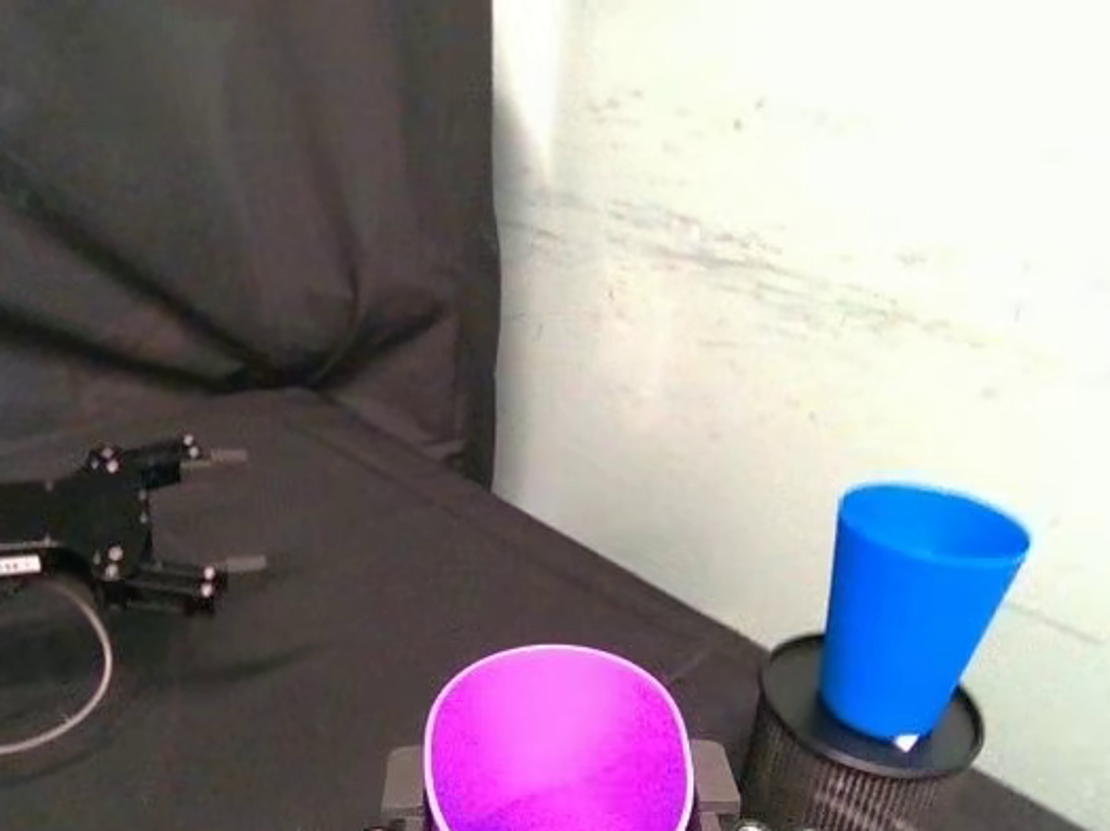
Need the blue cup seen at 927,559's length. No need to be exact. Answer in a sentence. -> It comes to about 9 cm.
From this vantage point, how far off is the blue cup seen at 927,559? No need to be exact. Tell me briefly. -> Roughly 27 cm.
